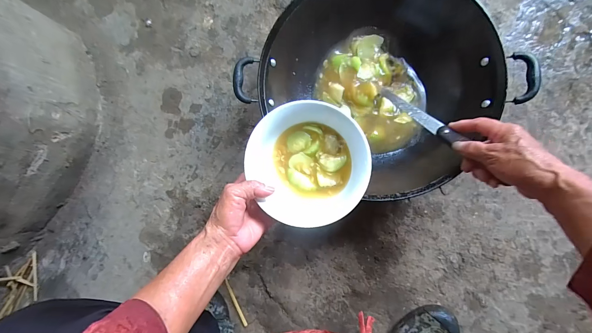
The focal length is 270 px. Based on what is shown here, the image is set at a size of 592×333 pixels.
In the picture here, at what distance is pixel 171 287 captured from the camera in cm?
28.0

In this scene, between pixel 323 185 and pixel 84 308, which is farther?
pixel 323 185

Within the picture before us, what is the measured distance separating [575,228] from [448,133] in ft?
0.600

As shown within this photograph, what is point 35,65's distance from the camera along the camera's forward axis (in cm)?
52.4

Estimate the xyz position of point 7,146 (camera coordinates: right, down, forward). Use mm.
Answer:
(-526, -37, 492)

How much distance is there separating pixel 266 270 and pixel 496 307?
0.452m

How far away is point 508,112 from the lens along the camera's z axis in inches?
20.56

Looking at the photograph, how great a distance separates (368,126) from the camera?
1.761ft

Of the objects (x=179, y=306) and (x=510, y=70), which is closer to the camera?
(x=179, y=306)

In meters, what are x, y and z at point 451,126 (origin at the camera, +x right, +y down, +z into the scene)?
(0.238, -0.062, 0.414)

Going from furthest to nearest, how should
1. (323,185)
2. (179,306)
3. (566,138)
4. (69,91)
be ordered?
1. (69,91)
2. (566,138)
3. (323,185)
4. (179,306)

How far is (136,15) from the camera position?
2.158 ft

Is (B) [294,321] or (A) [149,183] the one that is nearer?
(B) [294,321]

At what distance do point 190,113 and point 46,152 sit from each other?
299 millimetres

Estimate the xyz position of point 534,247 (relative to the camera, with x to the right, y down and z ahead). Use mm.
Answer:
(450, 152, 510)

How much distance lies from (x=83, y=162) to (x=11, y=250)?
0.258 metres

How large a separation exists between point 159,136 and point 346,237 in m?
0.486

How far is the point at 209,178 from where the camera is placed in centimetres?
60.6

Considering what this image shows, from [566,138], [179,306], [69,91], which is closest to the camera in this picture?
[179,306]

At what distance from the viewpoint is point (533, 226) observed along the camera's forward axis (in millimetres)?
509

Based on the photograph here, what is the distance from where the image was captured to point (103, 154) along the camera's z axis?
66.5 centimetres

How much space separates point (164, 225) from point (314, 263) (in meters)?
0.353

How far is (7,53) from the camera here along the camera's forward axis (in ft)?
1.557
